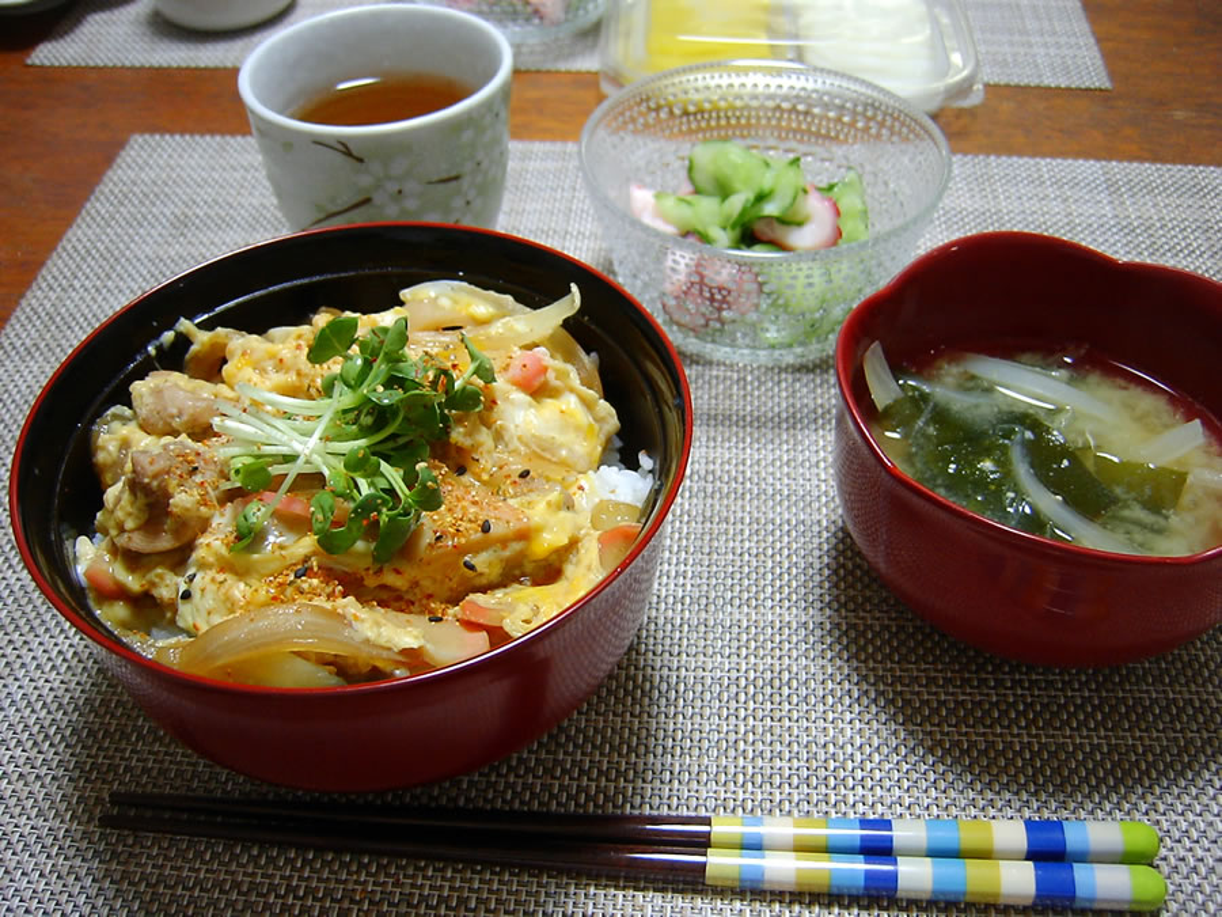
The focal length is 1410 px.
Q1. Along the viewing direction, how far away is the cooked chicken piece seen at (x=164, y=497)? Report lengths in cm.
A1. 30.5 cm

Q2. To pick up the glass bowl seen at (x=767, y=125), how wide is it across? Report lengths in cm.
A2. 11.0 cm

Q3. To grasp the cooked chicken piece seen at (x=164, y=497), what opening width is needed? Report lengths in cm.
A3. 2.8 cm

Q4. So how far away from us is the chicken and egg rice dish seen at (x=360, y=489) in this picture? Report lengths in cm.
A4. 29.8 cm

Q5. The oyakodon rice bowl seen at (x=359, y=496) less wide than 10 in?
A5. yes

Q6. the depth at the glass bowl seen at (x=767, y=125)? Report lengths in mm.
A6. 470 mm

